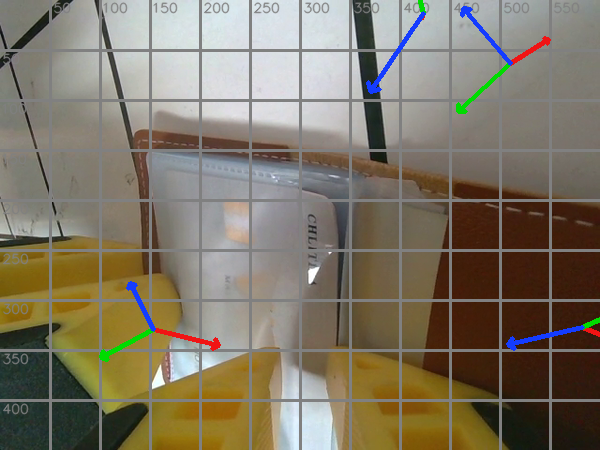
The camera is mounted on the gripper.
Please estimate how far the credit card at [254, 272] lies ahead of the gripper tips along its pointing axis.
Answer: 1.4 cm
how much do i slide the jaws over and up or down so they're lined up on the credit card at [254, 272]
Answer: 1.4 cm left; 1.9 cm up
